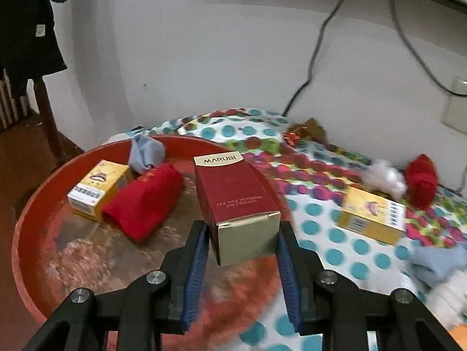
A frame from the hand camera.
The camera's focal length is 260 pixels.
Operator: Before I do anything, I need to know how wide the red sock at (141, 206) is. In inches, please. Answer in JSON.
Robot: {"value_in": 2.3}
